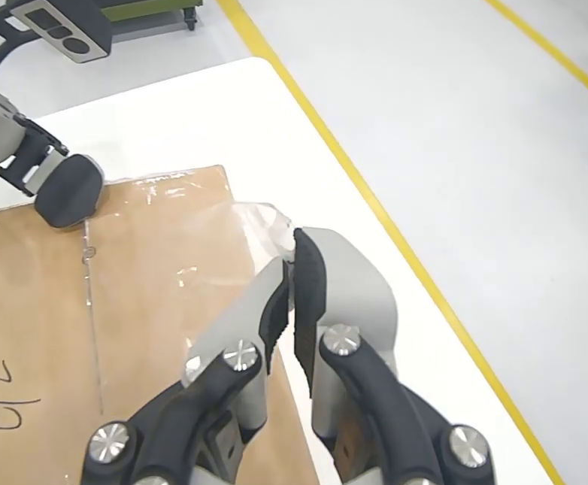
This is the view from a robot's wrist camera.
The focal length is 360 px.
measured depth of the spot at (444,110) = 147.3 centimeters.
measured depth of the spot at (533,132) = 147.7 centimeters.
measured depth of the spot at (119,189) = 29.6 centimeters.
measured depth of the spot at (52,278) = 25.9 centimeters.
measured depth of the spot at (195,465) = 6.2 centimeters.
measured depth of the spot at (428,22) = 176.9 centimeters.
